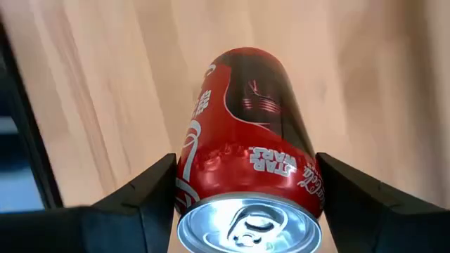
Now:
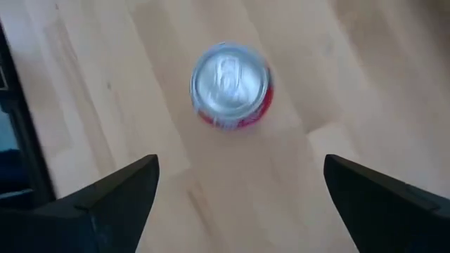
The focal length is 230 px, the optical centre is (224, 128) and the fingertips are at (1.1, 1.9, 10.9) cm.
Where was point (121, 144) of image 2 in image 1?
[119, 151]
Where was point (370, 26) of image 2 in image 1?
[362, 82]
